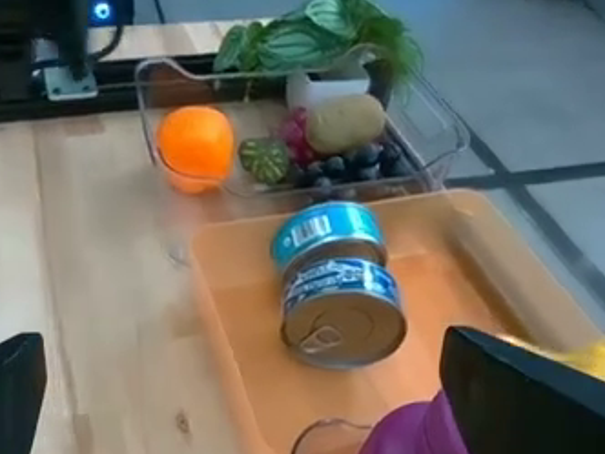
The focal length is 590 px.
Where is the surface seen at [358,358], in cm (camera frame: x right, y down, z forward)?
(3.9, 9.6, 44.0)

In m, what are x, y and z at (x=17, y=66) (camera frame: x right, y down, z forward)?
(-0.277, -0.158, 0.549)

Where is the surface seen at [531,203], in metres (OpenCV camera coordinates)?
(0.730, -0.073, 2.090)

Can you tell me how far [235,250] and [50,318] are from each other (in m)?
0.152

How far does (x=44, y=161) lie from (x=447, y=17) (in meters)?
2.825

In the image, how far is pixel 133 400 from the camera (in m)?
0.393

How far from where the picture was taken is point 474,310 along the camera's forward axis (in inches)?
20.31

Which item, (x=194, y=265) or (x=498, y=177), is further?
(x=498, y=177)

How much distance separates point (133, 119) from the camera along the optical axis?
622mm

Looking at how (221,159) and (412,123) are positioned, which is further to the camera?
(412,123)

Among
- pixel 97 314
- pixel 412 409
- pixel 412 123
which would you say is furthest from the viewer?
pixel 412 123

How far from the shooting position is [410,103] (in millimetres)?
603

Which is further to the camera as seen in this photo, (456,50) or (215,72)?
(456,50)

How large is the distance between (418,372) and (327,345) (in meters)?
0.079

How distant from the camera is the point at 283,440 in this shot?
39.7cm

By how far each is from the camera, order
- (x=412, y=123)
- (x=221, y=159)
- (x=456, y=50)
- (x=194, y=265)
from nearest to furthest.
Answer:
(x=194, y=265), (x=221, y=159), (x=412, y=123), (x=456, y=50)

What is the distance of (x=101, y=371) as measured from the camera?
1.325 feet

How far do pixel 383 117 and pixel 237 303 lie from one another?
0.212 metres

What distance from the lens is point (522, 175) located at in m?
2.193

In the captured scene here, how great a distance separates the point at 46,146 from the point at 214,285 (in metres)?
0.242

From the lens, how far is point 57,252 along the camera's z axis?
472 mm

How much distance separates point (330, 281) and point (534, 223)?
5.797 feet

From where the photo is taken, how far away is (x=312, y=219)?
441mm
